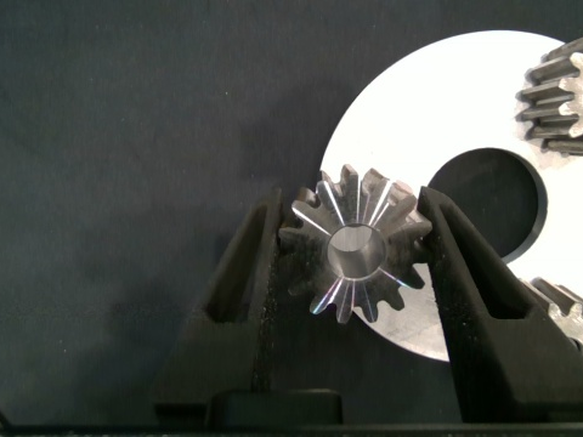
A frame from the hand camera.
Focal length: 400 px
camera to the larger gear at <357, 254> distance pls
4.1 in
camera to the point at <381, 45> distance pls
6.1 in
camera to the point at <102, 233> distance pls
7.4 in
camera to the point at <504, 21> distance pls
5.8 in
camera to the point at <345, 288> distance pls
4.1 in
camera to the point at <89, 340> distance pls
7.8 in
